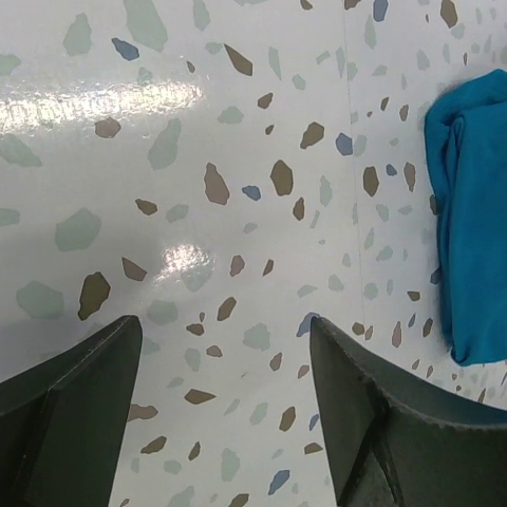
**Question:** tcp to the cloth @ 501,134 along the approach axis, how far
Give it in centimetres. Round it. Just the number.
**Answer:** 17

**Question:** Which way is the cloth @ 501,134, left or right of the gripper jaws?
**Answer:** right

